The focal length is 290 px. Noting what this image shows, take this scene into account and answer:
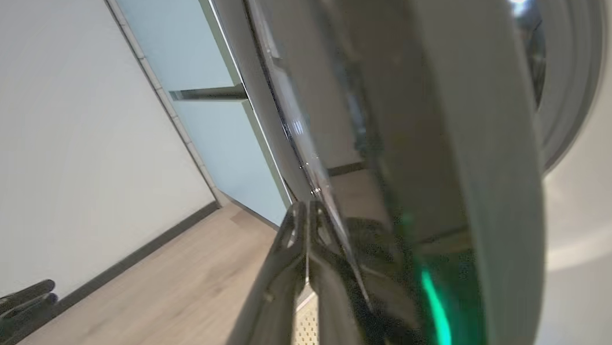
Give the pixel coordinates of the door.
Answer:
(431,138)

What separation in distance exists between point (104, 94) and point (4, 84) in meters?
0.263

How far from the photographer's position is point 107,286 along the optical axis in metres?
1.010

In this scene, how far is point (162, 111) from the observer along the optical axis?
1086 millimetres

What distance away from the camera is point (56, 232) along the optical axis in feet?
3.170

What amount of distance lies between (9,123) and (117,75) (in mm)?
347

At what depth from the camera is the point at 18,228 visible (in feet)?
2.960

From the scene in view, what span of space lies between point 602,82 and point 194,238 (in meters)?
1.178

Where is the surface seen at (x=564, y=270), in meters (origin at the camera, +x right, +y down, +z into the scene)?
(0.233, 0.088, 0.243)

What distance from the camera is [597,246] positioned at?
8.57 inches

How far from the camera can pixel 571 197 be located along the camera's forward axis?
0.220 metres

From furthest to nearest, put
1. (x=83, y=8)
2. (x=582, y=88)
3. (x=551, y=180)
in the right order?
(x=83, y=8)
(x=551, y=180)
(x=582, y=88)

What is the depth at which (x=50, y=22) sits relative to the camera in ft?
2.801

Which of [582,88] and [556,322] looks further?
[556,322]

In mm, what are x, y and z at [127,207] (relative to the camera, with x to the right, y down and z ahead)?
(-687, 137, 1081)

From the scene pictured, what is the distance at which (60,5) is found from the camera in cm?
86.2

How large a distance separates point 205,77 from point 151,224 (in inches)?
30.86
